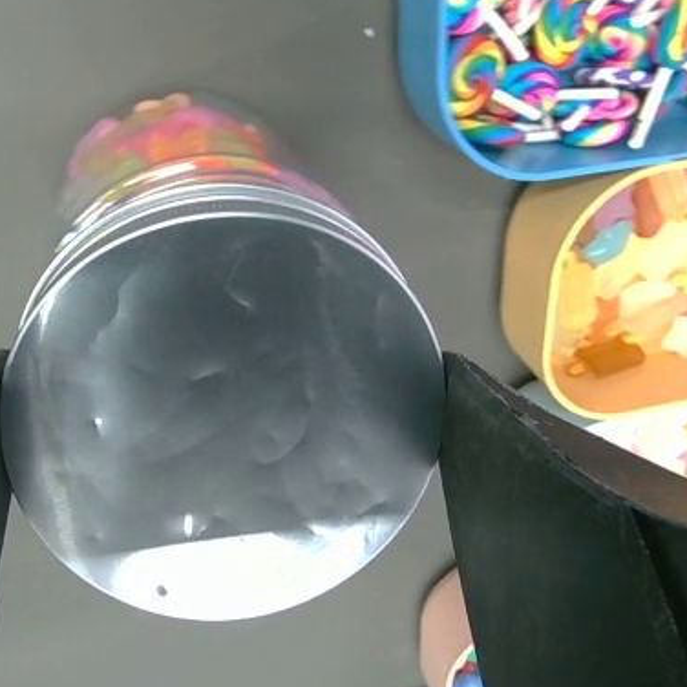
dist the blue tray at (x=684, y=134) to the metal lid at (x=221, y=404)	0.21 metres
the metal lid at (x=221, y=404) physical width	0.08 metres
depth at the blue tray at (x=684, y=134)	0.25 metres
